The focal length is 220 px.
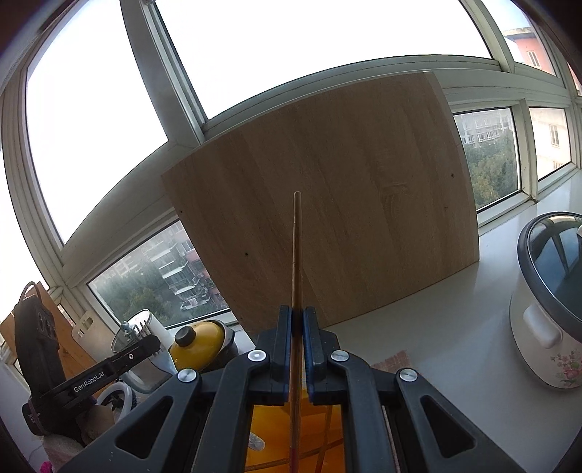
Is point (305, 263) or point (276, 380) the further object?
point (305, 263)

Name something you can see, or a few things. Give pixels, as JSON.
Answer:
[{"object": "yellow cup", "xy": [269, 433]}, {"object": "floral rice cooker", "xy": [546, 309]}, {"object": "long wooden chopstick", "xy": [297, 247]}]

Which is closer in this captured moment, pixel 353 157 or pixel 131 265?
pixel 353 157

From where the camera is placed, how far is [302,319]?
11.4 centimetres

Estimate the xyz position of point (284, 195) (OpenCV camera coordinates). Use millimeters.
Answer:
(-14, -92, 352)

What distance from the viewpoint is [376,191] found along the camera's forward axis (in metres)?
0.343

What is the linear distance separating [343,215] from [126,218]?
462mm

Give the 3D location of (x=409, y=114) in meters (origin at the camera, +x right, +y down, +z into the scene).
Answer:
(0.198, -0.235, 0.290)

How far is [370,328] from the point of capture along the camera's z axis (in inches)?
15.45

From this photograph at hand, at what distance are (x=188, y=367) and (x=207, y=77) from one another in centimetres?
59.9

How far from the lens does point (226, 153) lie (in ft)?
1.078

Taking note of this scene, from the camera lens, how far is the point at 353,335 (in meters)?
0.395

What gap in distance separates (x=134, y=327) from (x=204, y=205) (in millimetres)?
396

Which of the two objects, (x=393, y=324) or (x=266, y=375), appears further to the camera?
(x=393, y=324)

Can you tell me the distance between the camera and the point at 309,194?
35.0 cm

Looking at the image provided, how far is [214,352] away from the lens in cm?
39.0

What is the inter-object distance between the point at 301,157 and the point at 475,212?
36.7cm

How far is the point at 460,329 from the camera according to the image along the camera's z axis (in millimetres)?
287
